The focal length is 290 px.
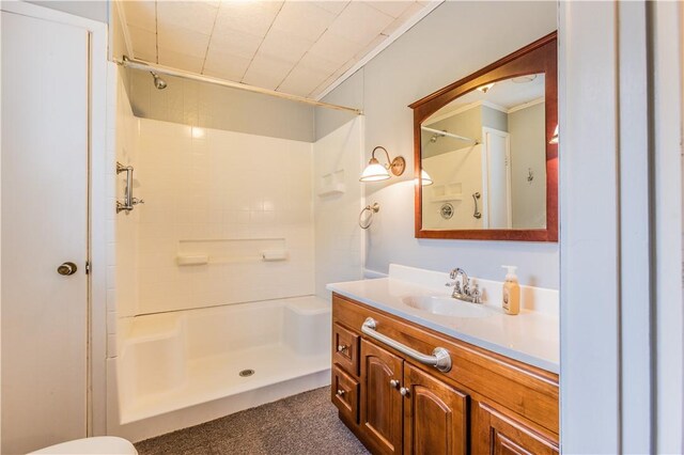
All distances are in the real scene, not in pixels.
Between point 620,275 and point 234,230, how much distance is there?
267 centimetres

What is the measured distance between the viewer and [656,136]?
0.35m

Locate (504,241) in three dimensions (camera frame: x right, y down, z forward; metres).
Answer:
(0.73, 0.06, 1.31)

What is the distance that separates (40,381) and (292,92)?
104 inches

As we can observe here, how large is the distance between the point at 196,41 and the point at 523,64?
2007 millimetres

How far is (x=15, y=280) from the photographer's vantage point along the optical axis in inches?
52.3

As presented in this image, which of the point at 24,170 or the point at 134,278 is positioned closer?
the point at 24,170

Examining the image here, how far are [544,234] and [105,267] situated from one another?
2050mm

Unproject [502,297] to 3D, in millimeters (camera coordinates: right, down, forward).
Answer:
(669, 291, 1218)

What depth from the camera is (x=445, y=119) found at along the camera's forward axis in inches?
62.9

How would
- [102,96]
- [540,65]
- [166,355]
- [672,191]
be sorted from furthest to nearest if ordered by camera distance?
[166,355], [102,96], [540,65], [672,191]

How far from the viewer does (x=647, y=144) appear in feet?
1.18

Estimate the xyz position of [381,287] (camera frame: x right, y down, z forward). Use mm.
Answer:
(218, 338, 1638)

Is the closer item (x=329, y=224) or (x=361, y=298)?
(x=361, y=298)

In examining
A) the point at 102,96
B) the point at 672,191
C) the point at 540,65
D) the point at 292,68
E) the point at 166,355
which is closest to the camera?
the point at 672,191

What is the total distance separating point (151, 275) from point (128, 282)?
1.19 feet

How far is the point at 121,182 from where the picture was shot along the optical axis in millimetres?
1749

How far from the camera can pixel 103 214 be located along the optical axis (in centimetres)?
149

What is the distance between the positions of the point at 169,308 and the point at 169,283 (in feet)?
0.66

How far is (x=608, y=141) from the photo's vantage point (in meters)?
0.39

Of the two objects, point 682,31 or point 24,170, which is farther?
point 24,170

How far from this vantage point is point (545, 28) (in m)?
1.17

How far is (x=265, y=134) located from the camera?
2824mm
